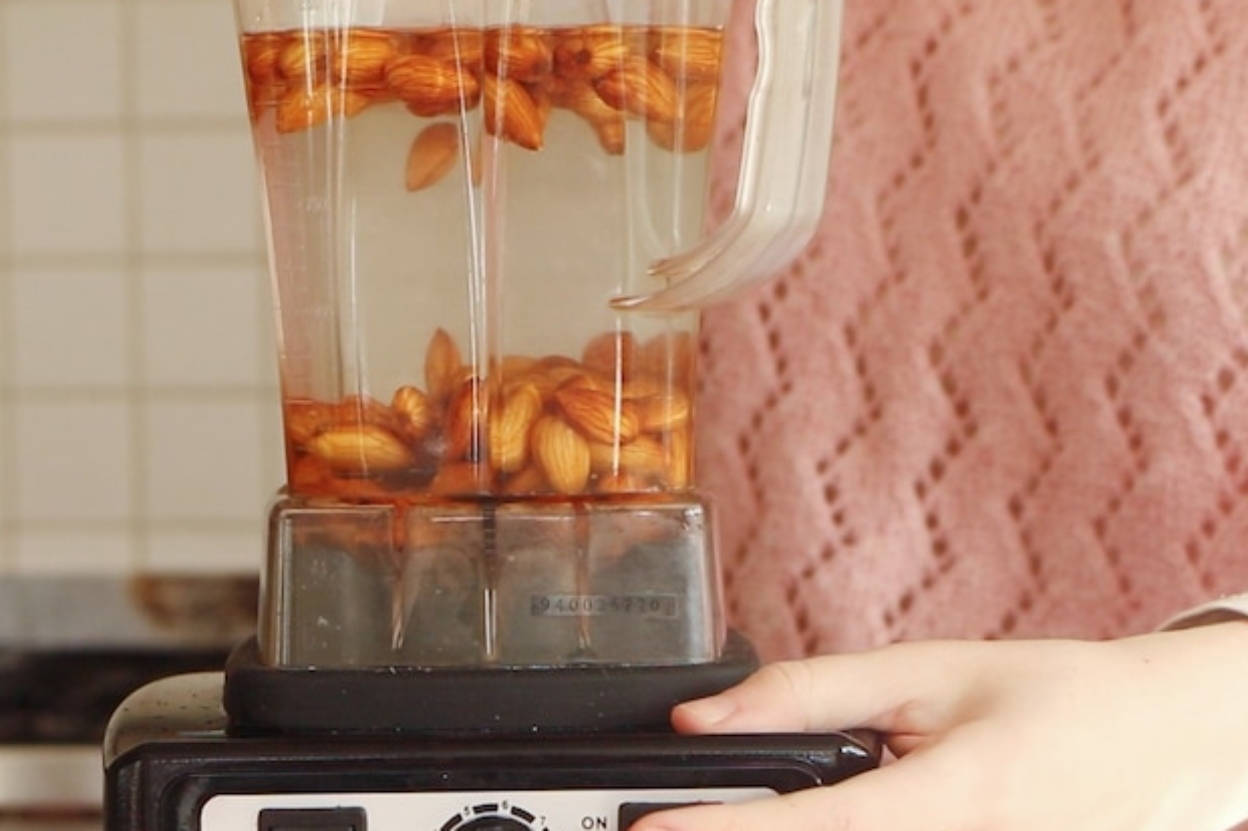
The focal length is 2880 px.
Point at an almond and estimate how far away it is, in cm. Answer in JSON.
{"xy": [361, 451], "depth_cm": 69.8}
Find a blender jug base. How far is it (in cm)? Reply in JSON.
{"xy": [470, 695], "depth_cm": 66.0}
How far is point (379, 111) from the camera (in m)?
0.69
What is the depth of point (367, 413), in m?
0.70
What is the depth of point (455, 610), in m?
0.67
